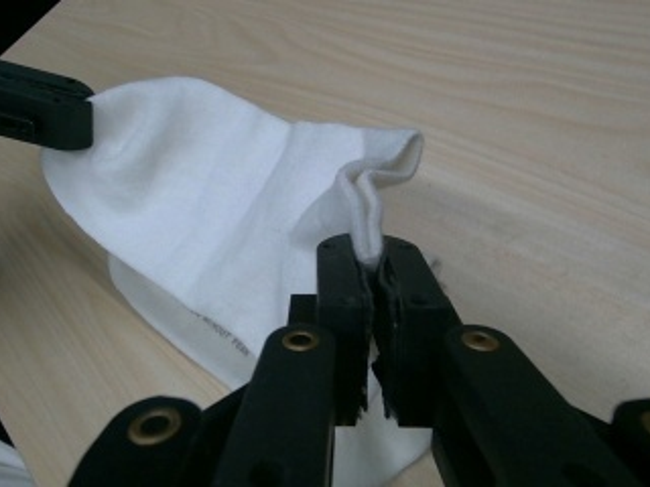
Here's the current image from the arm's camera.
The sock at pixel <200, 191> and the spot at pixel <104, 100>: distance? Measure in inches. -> 2.2 in
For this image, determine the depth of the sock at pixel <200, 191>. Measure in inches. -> 6.9 in
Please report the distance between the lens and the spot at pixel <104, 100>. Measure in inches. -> 7.1 in
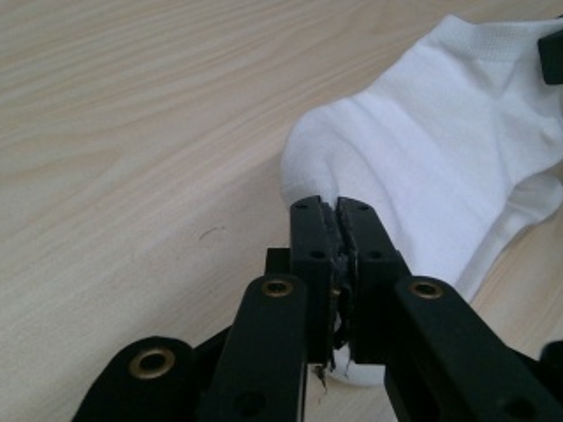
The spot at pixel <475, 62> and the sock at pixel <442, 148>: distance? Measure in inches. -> 1.8 in
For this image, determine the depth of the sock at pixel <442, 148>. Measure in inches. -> 6.4 in
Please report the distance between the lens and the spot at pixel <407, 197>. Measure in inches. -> 5.7 in
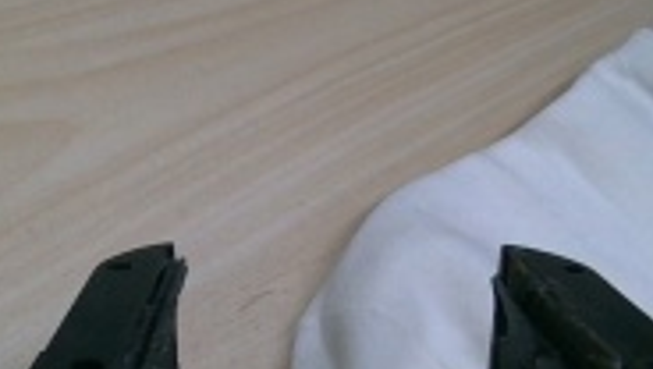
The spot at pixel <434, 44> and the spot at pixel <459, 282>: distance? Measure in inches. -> 3.7 in
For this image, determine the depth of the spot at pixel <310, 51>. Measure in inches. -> 8.6 in
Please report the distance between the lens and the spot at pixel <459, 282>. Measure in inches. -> 6.5 in
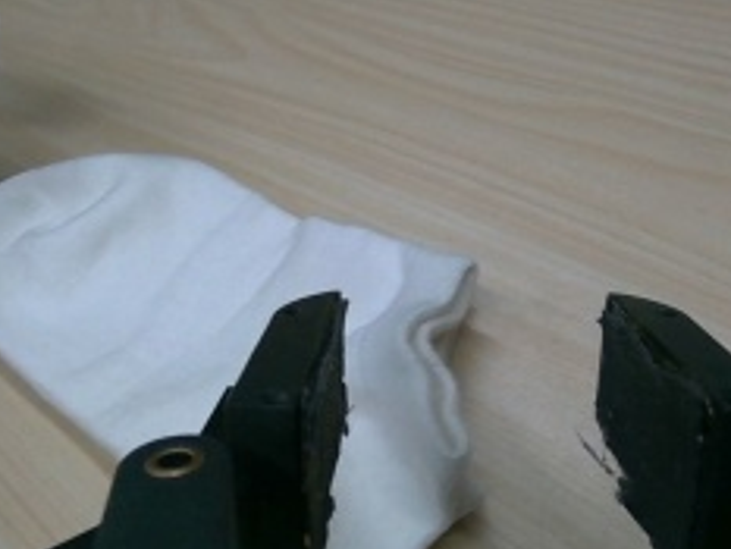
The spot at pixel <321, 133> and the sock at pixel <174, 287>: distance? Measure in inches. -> 3.0 in
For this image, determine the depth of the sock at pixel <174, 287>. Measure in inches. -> 7.7 in
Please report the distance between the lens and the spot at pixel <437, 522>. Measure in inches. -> 5.3 in
